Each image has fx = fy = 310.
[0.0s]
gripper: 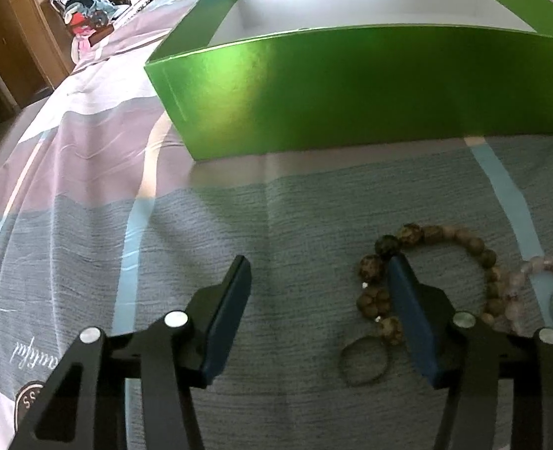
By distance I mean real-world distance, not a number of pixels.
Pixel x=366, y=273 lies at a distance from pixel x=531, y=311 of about 8.1 cm.
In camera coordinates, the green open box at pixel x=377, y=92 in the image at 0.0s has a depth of 13.2 cm.
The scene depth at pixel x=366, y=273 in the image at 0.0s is 12.4 cm.
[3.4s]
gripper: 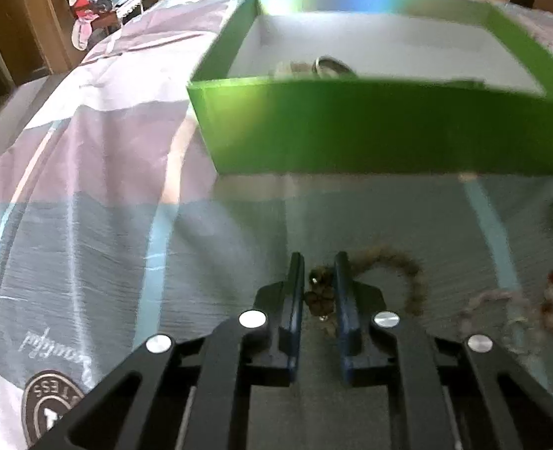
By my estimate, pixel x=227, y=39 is 19.7 cm from the camera.
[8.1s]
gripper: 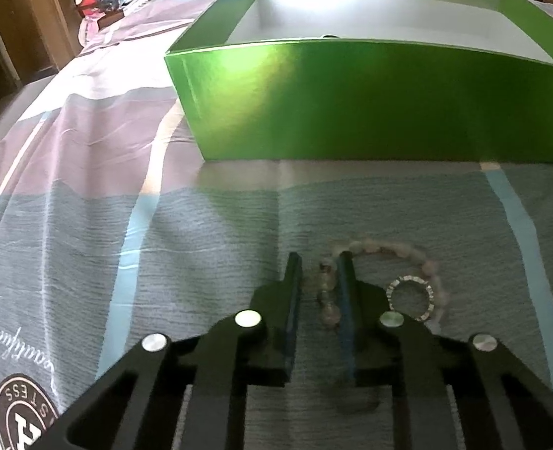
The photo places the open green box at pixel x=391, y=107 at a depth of 12.8 cm.
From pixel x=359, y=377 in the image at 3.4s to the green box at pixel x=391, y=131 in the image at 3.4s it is 13.5 cm.
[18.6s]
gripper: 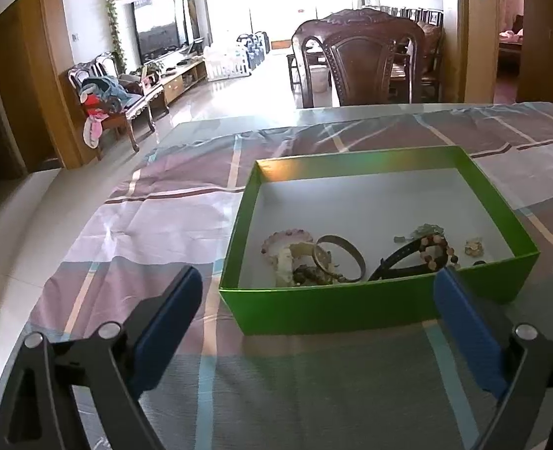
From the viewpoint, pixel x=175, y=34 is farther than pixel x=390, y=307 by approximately 386.3 cm.
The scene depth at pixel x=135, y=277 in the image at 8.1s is 14.2 cm.
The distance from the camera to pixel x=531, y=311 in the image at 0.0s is 9.6 cm.
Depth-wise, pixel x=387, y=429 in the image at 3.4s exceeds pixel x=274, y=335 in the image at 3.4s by 3.3 cm.
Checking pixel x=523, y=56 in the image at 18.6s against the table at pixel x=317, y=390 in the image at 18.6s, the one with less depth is the table at pixel x=317, y=390 in the image at 18.6s.
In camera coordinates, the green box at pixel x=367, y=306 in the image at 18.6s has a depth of 23.2 cm.
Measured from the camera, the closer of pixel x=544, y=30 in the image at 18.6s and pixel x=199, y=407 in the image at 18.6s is pixel x=199, y=407 in the image at 18.6s.
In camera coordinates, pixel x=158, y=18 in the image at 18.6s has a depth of 356.8 cm.
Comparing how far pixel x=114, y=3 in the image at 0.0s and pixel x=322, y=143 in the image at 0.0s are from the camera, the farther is pixel x=114, y=3 in the image at 0.0s.
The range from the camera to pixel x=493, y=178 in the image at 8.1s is 14.4 cm.
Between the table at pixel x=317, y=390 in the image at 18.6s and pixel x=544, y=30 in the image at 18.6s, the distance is 340.8 cm.
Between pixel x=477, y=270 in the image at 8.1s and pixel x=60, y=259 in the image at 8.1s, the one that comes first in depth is pixel x=477, y=270 in the image at 8.1s.
